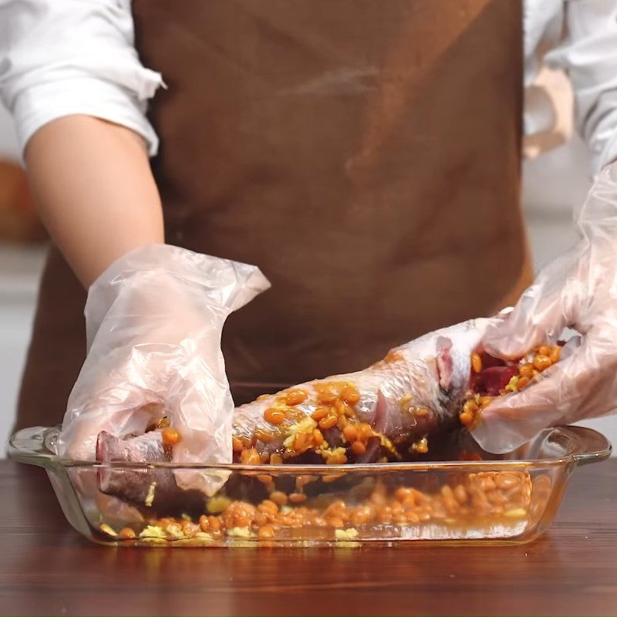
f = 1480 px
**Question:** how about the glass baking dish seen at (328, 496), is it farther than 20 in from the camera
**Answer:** yes

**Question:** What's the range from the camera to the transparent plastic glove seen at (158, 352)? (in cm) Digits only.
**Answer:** 101.1

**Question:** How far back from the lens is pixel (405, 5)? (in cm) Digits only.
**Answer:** 141.7

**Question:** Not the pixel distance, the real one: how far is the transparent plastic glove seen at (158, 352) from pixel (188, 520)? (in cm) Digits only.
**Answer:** 13.7

